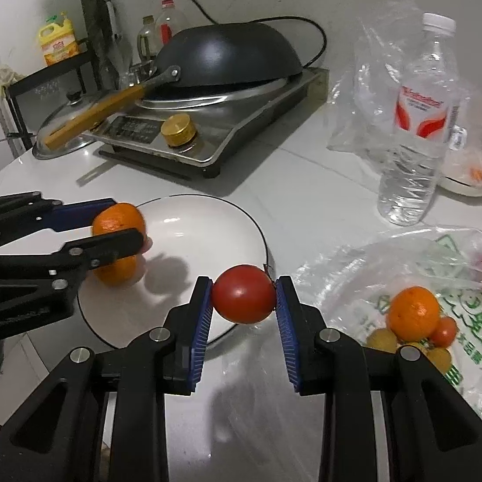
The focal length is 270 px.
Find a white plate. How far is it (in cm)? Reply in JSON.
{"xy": [202, 235], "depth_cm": 27.3}
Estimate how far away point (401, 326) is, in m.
0.16
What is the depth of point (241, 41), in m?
0.39
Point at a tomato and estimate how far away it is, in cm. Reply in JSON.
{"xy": [243, 294], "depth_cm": 10.8}
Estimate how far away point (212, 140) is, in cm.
29.5
